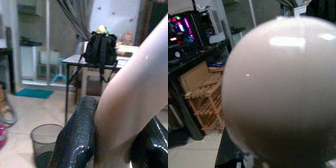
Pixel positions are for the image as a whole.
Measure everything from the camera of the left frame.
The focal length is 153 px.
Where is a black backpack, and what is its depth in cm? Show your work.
Location: (101, 45)
Edges: (86, 48), (117, 62)
Apparent size = √((117 - 86)² + (62 - 48)²) = 34 px
True size ≈ 26.6 cm
Depth = focal length × true size / apparent size = 153 × 26.6 / 34 = 119.7 cm
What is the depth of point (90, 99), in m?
0.076
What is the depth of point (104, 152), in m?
0.069
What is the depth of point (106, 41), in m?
1.086
